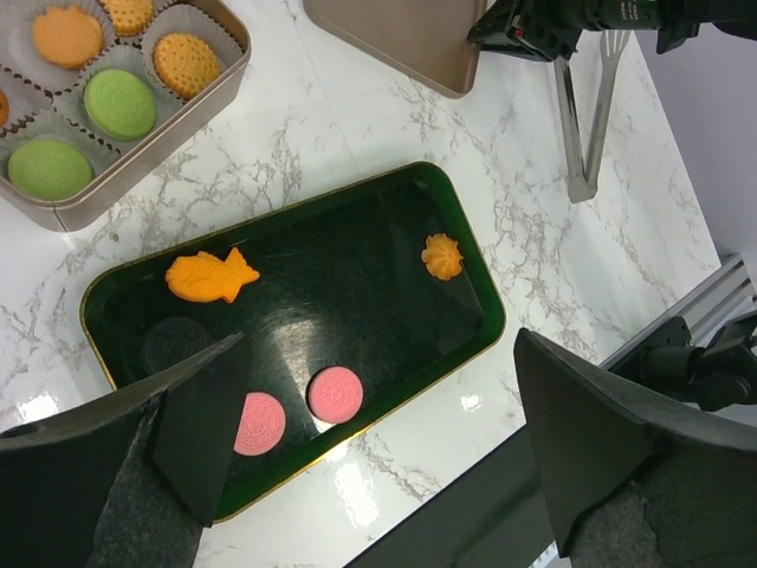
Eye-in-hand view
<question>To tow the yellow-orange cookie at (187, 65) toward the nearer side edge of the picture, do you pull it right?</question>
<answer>no</answer>
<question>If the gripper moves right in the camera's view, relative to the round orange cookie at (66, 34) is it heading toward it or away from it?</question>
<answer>away from it</answer>
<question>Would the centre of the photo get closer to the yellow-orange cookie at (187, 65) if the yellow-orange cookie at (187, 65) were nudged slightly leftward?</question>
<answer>no</answer>
